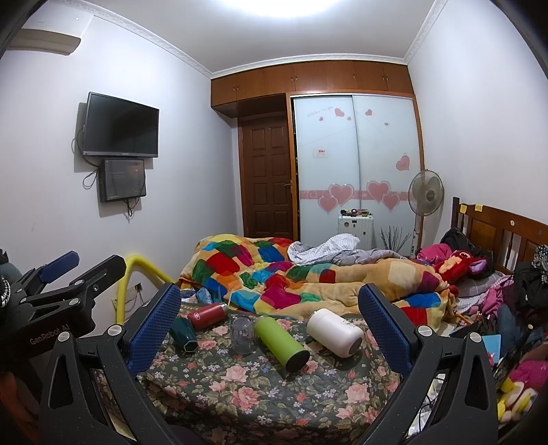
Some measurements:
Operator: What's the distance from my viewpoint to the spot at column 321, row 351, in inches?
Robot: Roughly 18.0 in from the viewpoint.
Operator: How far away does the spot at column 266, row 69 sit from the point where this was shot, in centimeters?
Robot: Close to 212.3 cm.
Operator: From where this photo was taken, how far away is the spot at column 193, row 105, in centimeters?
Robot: 206.0 cm.
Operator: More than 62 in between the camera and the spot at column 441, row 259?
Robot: no
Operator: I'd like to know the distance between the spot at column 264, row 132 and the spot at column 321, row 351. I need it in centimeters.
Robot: I get 305.3 cm.
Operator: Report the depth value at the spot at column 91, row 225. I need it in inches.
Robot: I'd say 40.8 in.
